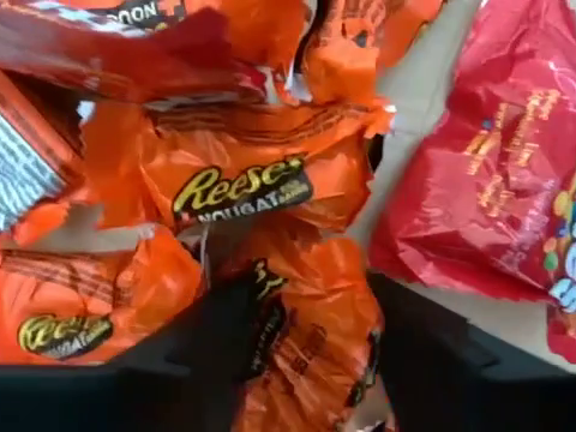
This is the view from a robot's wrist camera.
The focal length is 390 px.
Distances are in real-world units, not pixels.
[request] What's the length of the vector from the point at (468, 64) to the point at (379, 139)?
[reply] approx. 3.7 centimeters
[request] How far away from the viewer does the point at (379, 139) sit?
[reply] approx. 8.4 centimeters
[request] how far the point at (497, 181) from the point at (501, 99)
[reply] approx. 2.0 centimeters
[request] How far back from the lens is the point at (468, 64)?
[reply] approx. 9.9 centimeters
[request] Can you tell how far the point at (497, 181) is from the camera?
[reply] approx. 9.1 centimeters
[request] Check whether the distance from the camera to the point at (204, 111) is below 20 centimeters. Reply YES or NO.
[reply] YES
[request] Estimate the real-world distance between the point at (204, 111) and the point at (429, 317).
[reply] approx. 6.4 centimeters
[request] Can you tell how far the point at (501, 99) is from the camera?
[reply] approx. 9.4 centimeters
